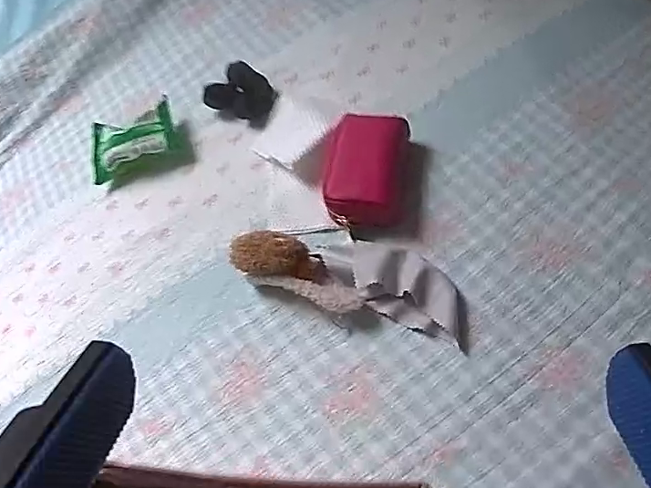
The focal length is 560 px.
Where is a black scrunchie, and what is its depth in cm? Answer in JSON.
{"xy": [240, 92], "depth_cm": 57.3}
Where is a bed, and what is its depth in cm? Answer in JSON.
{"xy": [638, 206], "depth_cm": 46.2}
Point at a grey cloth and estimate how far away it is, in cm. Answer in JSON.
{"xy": [410, 290], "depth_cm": 44.1}
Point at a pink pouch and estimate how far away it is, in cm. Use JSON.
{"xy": [366, 170], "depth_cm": 48.1}
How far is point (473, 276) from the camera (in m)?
0.458
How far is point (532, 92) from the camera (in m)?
0.544
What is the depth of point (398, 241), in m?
0.487
